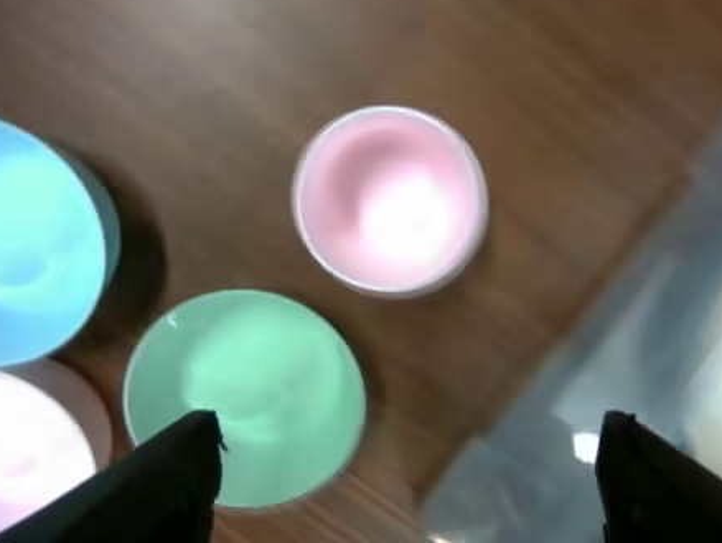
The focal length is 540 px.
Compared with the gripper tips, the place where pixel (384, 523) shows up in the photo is lower.
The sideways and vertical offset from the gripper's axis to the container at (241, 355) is 9.9 cm left and 11.9 cm down.
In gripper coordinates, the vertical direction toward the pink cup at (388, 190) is down.
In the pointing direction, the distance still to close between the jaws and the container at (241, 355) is 17.7 cm.
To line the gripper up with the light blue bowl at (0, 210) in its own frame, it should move 21.8 cm left and 3.3 cm down.
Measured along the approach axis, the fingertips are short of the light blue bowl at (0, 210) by 18.8 cm.
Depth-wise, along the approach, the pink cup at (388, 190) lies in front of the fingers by 21.0 cm.
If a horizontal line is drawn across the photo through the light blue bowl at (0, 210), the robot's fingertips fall below it.
